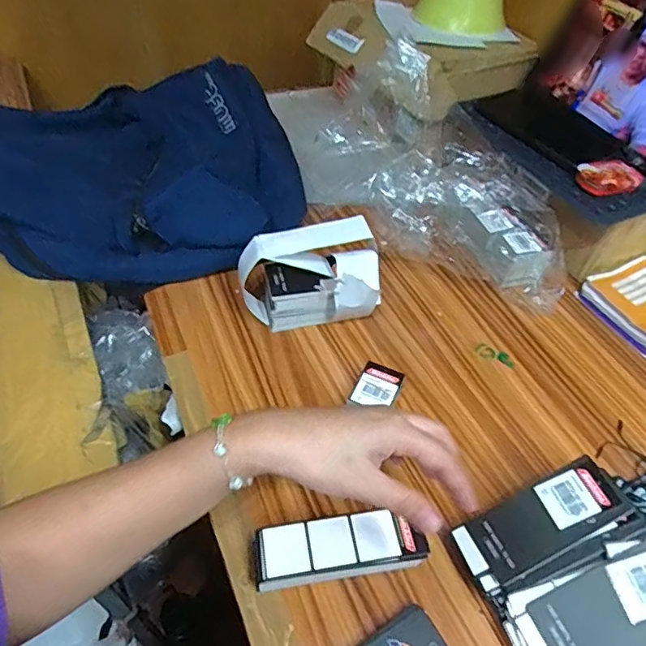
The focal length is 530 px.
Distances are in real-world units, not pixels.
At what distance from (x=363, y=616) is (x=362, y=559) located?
0.04 meters

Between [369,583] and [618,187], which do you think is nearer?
[369,583]

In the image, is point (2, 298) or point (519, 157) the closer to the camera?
point (2, 298)

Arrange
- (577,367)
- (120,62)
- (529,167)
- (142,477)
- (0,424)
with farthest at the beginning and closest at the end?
(120,62), (529,167), (577,367), (0,424), (142,477)

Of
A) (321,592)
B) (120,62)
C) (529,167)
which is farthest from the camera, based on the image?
(120,62)

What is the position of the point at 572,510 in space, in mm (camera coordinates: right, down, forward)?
(182, 136, 384)

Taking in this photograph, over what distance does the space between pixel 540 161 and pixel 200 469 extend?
0.57m

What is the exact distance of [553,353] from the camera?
0.56m

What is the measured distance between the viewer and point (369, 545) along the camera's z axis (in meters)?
0.39

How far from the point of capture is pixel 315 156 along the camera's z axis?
27.96 inches

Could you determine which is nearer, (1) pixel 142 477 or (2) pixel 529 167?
(1) pixel 142 477

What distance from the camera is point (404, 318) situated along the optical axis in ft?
1.90

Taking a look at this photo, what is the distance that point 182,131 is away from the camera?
687 mm

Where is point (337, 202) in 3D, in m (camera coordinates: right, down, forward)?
(0.018, -0.154, 0.677)

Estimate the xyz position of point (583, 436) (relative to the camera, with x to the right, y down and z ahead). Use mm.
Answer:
(245, 106, 497)

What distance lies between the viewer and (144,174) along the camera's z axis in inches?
24.76

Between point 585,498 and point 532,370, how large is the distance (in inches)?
7.08

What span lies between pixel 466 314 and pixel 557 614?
0.31 meters

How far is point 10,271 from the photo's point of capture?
59.7 centimetres

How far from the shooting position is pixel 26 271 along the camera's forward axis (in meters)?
0.60

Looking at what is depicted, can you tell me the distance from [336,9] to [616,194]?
513mm

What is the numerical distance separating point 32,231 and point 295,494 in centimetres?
41.5

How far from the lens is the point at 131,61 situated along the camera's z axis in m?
1.07
